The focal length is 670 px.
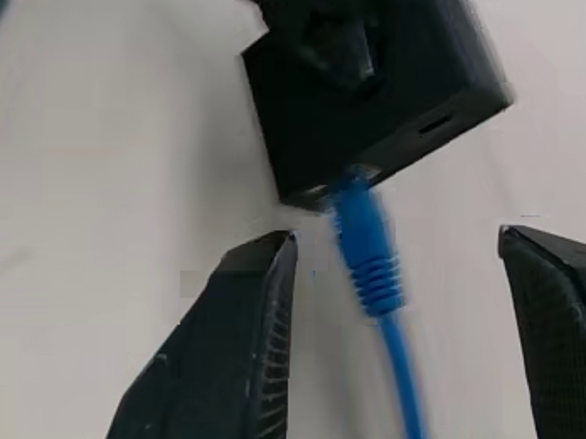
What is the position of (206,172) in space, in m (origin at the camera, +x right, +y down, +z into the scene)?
(-0.033, -0.019, 0.262)

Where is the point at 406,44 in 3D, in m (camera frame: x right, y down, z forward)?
(0.025, -0.038, 0.144)

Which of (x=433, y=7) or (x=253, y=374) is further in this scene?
(x=433, y=7)

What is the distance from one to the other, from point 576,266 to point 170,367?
0.154ft

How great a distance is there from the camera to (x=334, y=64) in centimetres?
14.7

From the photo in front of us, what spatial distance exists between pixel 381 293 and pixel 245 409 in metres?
0.106

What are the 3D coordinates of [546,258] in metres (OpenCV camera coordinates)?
(0.032, 0.005, 0.082)

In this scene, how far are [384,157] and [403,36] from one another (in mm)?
28

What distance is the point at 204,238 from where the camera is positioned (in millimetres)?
248

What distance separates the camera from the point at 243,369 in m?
0.068

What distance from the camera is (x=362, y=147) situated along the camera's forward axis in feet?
0.491

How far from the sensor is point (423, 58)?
14.1 cm

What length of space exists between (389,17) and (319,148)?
0.112 feet

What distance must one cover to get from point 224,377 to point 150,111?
0.723 feet

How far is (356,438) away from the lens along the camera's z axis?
0.214 meters

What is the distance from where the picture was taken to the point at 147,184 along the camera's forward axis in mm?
258

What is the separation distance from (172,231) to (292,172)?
0.322 ft

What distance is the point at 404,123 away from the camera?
0.471ft

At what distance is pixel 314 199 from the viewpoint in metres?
0.166
